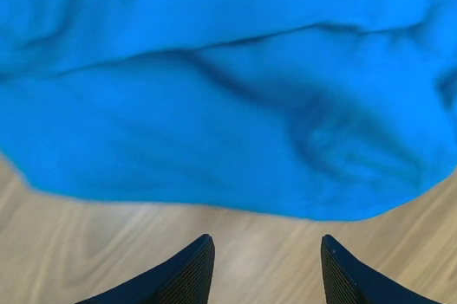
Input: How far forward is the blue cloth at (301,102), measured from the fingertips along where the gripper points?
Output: 62 mm.
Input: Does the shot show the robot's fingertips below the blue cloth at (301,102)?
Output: Yes.
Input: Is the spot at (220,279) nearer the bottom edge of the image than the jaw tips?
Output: Yes.
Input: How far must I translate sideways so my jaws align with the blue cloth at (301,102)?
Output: 17 mm to the right.
